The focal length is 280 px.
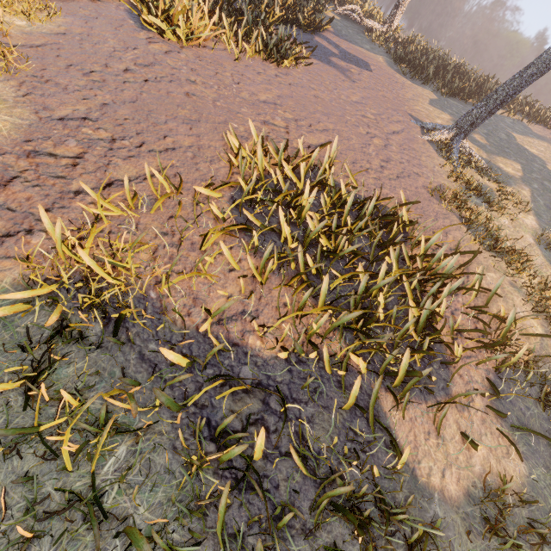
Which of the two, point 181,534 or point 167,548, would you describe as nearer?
point 167,548

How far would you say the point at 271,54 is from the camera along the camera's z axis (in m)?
10.1

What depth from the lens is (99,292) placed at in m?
3.41

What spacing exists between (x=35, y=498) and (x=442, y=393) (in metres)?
5.01

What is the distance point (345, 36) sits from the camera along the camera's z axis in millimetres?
17484

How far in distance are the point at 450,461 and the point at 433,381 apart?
1.01m

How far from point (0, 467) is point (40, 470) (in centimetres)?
29

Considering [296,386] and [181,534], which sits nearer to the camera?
[181,534]

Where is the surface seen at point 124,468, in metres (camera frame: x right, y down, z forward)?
(-1.41, 1.80, 2.57)

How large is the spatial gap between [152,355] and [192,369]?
48 cm

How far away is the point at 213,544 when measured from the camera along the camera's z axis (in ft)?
8.20

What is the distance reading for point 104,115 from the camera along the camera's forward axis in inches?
217

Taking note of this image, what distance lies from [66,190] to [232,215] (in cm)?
252

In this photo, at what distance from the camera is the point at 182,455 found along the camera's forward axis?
2783 millimetres

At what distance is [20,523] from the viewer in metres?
2.18

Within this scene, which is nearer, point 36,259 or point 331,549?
point 331,549

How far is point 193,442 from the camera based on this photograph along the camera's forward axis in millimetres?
2871

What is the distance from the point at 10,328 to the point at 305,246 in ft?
13.3

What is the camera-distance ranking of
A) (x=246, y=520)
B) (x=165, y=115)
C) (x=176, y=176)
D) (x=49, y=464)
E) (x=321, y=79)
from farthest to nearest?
1. (x=321, y=79)
2. (x=165, y=115)
3. (x=176, y=176)
4. (x=246, y=520)
5. (x=49, y=464)

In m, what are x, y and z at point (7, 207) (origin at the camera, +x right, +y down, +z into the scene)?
(-3.65, -0.92, 3.75)

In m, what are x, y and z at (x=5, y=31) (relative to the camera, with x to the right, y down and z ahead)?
(-6.17, -5.58, 6.30)

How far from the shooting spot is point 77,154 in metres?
4.71

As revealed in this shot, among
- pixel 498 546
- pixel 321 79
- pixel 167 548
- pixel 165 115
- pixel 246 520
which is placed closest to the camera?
pixel 167 548
